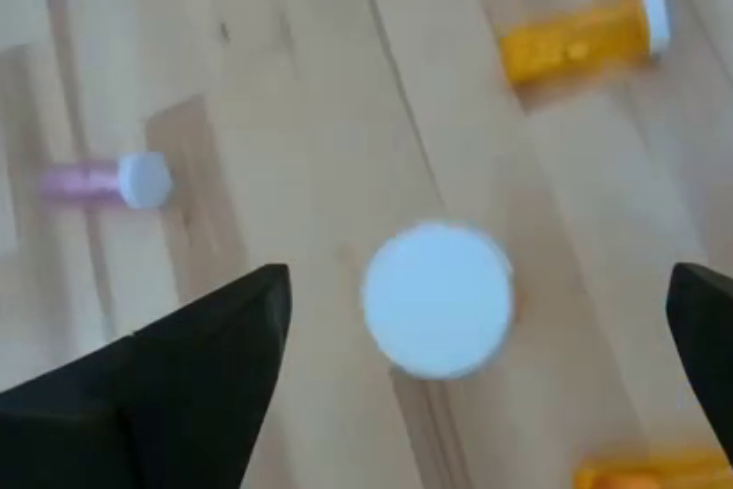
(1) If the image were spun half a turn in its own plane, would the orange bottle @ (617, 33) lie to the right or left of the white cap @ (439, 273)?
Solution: Left
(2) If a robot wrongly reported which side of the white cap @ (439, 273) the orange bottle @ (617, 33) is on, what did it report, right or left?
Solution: Left
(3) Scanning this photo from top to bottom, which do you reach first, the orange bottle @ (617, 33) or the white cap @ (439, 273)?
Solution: The orange bottle
